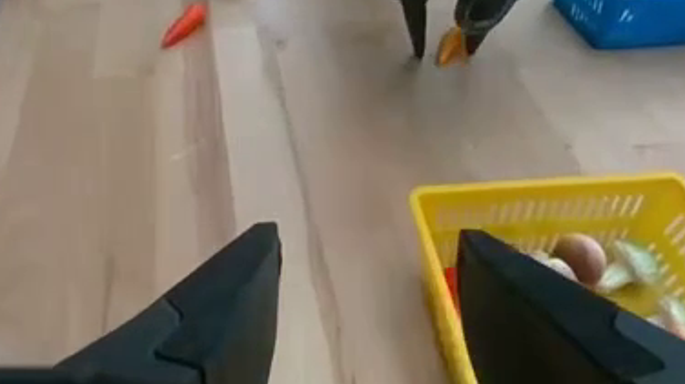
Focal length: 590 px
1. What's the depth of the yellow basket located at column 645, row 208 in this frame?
32.0 centimetres
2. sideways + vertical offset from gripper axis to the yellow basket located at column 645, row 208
16.7 centimetres right, 8.6 centimetres down
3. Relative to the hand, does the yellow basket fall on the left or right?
right
